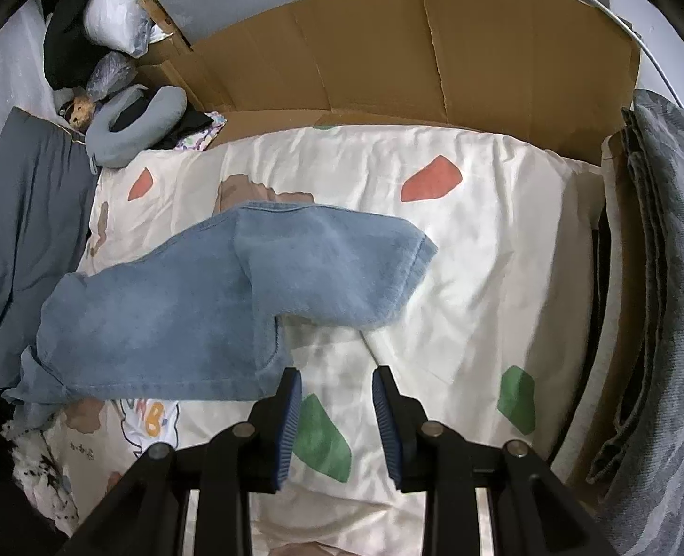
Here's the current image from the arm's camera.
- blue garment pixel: (222,310)
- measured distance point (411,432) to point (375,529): 0.174 metres
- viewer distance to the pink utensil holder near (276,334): pink utensil holder not found
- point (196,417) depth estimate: 0.256 metres
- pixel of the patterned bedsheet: (476,244)
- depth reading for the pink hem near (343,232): no pink hem in view
